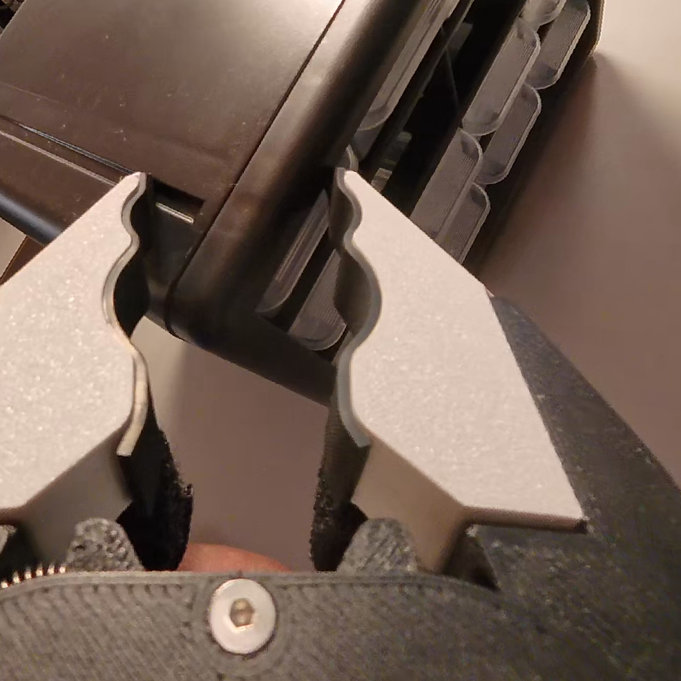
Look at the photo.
**Which object, the spot at (26, 505) or the spot at (231, 130), has more distance to the camera?**
The spot at (231, 130).

**Which object, the spot at (552, 199) or the spot at (536, 385), has more distance to the camera?**
The spot at (552, 199).

**Which object, the spot at (273, 166) or the spot at (378, 146), has more distance to the camera?**
The spot at (378, 146).

**what depth is the spot at (274, 176) at
(in mm)**
130 mm from the camera.

**Using depth, how far is the spot at (274, 176) from the spot at (26, 505) (mm)?**
Somewhere around 92 mm.

**Can you measure the spot at (231, 130) to the spot at (552, 199) (mm)?**
It comes to 244 mm.

**Work out how far the spot at (536, 385) is from the spot at (273, 166). (in mm)**
About 78 mm apart.

